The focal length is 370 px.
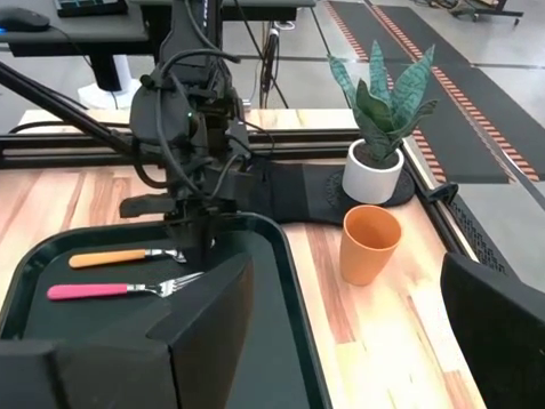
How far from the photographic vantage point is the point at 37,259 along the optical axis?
54.5 cm

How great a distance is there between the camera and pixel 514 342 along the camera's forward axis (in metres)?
0.07

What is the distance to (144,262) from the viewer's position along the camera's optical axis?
0.56m

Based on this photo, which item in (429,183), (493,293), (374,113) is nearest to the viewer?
(493,293)

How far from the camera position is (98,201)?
64.2cm

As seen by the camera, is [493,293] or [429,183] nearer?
[493,293]

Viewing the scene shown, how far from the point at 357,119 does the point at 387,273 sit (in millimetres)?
248

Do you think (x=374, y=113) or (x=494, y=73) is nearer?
(x=374, y=113)

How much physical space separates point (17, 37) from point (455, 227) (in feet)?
3.52

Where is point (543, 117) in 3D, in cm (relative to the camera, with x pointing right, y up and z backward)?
(236.5, 76.6, -296.5)

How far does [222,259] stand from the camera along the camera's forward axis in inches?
22.45

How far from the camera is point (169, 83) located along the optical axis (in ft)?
1.37

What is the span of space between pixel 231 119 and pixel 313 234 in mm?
284

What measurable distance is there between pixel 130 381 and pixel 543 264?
2.32 m

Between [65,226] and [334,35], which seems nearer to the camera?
[65,226]

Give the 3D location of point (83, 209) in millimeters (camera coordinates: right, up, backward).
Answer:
(-300, -8, -627)

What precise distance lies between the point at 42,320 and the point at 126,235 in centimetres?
15.0

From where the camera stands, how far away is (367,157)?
0.65 m

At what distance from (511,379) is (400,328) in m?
0.47

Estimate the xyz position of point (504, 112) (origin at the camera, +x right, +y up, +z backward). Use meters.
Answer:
(2.009, 0.799, -2.985)

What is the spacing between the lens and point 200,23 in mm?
482

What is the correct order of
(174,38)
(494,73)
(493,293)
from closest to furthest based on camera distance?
1. (493,293)
2. (174,38)
3. (494,73)

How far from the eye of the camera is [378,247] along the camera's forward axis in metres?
0.54
